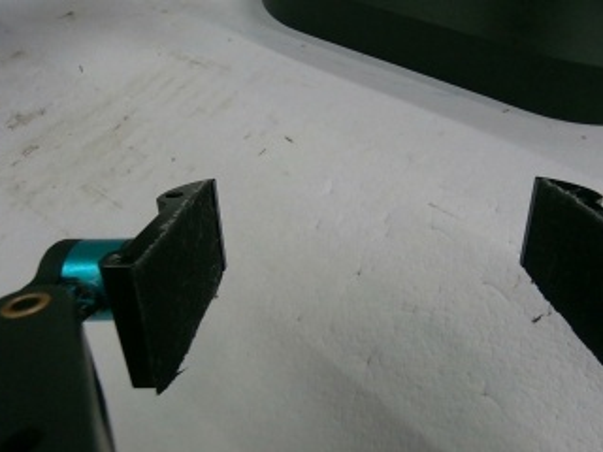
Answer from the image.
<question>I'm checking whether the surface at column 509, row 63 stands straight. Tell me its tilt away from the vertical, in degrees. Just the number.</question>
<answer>4</answer>
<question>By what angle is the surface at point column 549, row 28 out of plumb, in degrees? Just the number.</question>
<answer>90</answer>
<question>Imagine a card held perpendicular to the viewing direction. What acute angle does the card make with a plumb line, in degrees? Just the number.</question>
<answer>54</answer>
